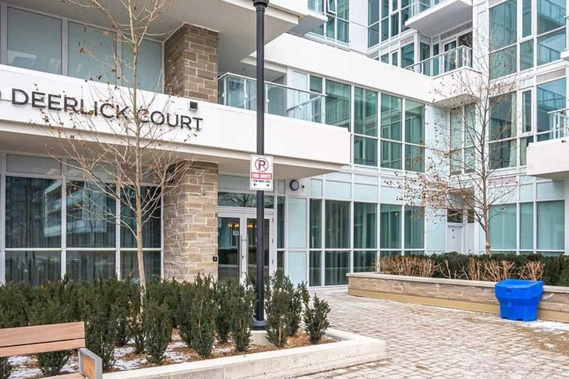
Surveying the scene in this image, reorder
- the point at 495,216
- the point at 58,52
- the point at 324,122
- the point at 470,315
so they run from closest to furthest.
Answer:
1. the point at 470,315
2. the point at 58,52
3. the point at 324,122
4. the point at 495,216

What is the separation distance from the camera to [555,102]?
1722 centimetres

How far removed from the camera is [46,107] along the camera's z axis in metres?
10.7

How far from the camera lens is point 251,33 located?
14.1m

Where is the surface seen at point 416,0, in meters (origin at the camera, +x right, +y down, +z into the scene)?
(5.83, -8.09, 22.43)

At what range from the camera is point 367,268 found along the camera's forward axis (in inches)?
729

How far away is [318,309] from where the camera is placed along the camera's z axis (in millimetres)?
6835

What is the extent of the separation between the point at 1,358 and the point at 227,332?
258cm

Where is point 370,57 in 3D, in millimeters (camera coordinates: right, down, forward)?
(4141, -6077, 24135)

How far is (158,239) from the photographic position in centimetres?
1380

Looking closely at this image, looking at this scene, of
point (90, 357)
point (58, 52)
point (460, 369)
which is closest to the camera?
point (90, 357)

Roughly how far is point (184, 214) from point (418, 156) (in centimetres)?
1107

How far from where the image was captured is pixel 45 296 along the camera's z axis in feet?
22.6

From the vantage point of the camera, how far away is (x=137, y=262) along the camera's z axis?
1308 cm

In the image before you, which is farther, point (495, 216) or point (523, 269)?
point (495, 216)

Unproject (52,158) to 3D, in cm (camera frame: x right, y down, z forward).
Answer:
(-563, -66, 1261)

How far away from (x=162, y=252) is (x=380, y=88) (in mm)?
10524

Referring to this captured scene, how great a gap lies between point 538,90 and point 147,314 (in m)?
17.0

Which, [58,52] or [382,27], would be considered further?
[382,27]

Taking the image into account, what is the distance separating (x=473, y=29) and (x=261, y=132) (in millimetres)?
16069

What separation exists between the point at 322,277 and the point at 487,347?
10.3 metres

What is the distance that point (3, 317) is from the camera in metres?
5.24

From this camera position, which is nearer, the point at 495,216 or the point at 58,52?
the point at 58,52
